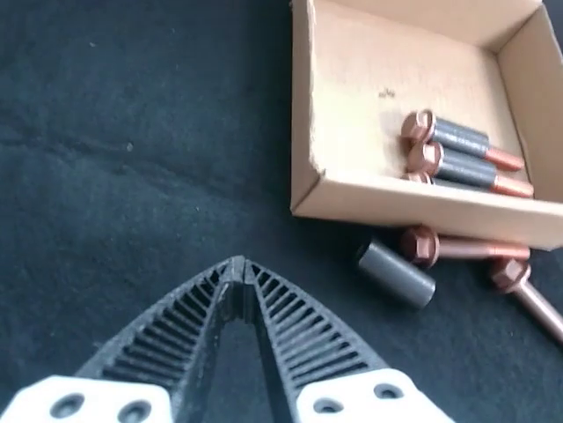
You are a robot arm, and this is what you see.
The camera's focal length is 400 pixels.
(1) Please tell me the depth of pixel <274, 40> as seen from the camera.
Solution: Around 30.6 cm.
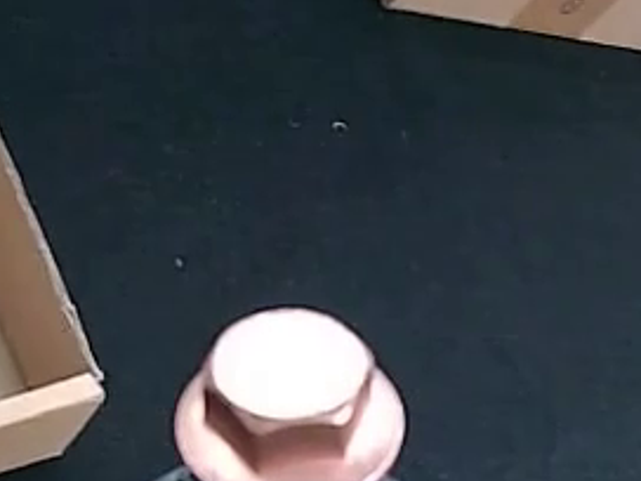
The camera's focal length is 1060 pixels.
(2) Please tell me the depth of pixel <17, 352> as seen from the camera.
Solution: Around 31.3 cm.
